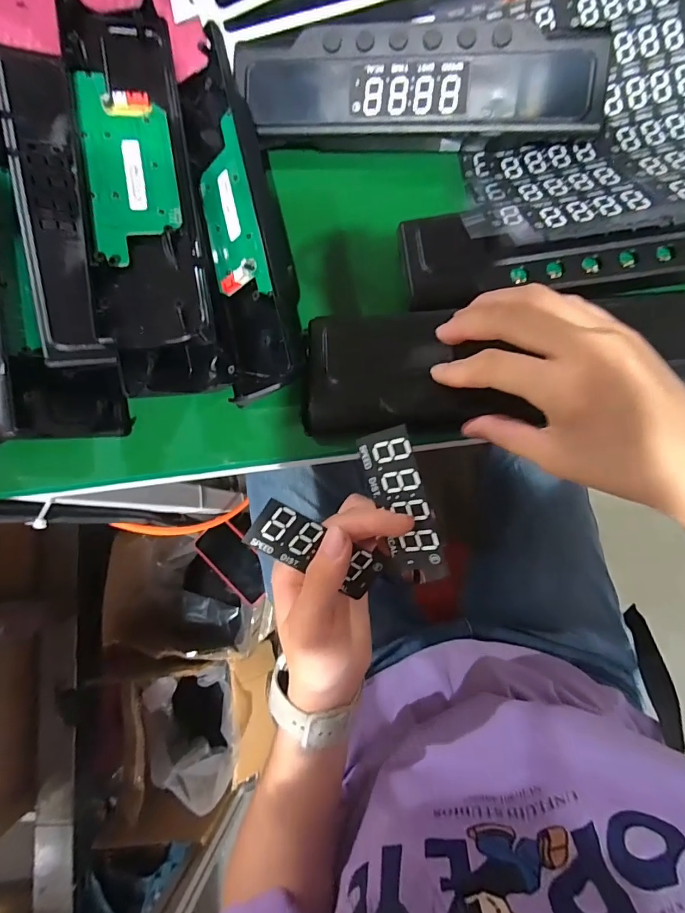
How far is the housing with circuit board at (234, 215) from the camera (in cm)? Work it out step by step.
Opposite edges: (209, 22), (274, 391)
Physical size ≈ 25.3 cm
Apparent size = √((274 − 209)² + (391 − 22)²) = 375 px
Focal length ≈ 430 px
Distance = focal length × physical size ÷ apparent size = 430 × 25.3 ÷ 375 = 29.0 cm
